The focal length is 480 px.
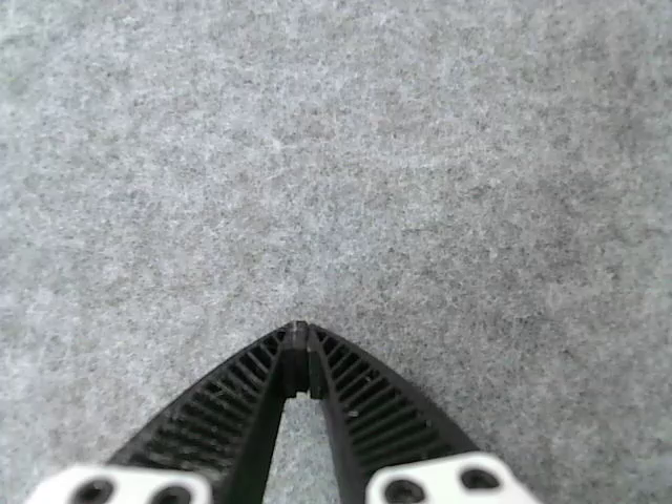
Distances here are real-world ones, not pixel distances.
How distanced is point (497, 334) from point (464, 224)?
0.031 metres

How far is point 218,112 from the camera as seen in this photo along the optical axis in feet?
0.475

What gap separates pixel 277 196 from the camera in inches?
5.52

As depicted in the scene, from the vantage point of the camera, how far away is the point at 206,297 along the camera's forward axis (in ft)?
0.455

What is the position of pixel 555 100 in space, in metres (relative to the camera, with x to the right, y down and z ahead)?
(0.065, -0.042, 0.135)

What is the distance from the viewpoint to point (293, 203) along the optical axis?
0.139 m

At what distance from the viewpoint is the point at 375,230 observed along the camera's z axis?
0.447ft

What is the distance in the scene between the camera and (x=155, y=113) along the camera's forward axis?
147 mm

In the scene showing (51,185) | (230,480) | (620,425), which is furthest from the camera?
(51,185)

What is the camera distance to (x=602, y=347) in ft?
0.418

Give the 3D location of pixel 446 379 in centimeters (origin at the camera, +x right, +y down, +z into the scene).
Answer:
(3.3, 3.6, 13.0)

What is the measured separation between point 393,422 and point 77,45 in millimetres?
147

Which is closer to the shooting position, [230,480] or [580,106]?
[230,480]

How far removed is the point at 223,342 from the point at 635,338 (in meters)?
0.112

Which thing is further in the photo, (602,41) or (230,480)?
(602,41)

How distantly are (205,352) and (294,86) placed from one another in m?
0.082

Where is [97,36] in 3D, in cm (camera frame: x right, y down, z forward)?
(-7.2, -6.7, 15.2)

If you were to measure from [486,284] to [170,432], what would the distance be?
0.290 ft

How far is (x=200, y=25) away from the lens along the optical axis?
0.488 feet

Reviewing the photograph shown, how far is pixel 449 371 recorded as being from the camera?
0.130 meters

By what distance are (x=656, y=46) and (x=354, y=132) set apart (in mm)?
88

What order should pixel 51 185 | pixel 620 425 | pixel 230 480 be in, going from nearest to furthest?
1. pixel 230 480
2. pixel 620 425
3. pixel 51 185

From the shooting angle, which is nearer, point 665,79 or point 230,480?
point 230,480
